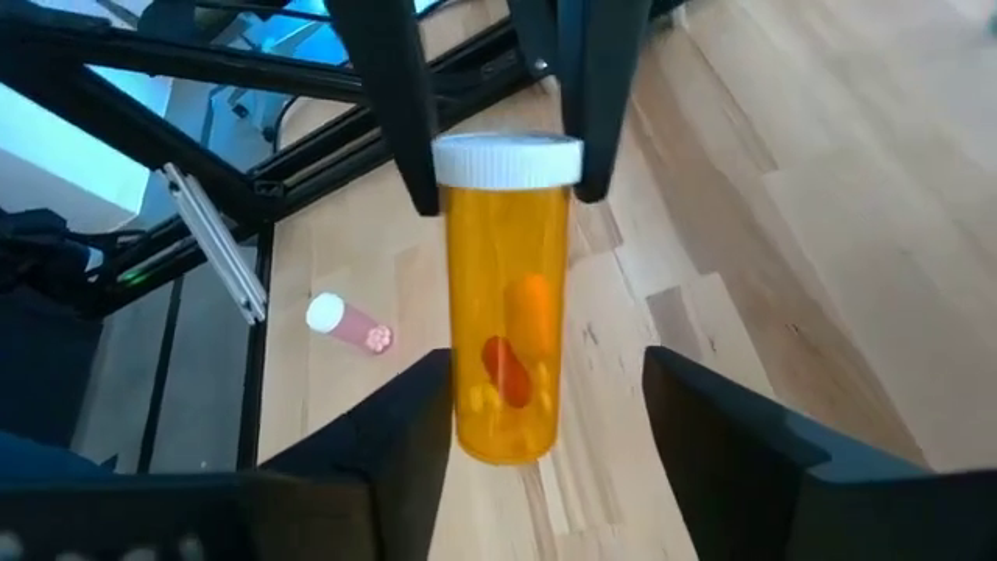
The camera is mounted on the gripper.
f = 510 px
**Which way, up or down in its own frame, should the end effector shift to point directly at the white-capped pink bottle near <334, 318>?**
down

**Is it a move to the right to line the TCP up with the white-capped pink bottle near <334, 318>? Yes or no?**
No

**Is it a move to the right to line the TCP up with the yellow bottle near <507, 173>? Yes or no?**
No

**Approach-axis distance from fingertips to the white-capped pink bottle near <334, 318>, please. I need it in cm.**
20.2

